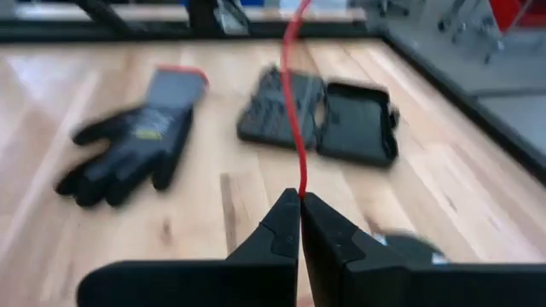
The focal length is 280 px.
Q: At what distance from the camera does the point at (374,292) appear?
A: 4.7 cm
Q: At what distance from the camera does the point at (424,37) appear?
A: 270.9 cm
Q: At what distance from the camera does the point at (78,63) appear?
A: 42.5 cm
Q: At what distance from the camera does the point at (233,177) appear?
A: 28.9 cm
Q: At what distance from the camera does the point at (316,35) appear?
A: 55.1 cm
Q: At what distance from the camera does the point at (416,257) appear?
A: 19.4 cm
